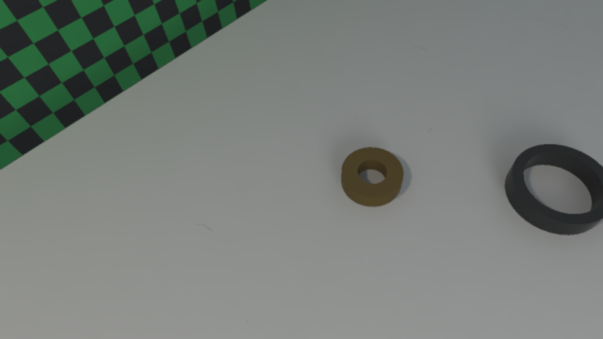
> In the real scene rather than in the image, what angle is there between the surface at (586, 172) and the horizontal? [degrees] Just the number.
90
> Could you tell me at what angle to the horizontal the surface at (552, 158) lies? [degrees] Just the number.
90
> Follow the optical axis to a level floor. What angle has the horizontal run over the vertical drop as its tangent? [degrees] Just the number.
35
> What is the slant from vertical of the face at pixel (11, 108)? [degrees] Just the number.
0
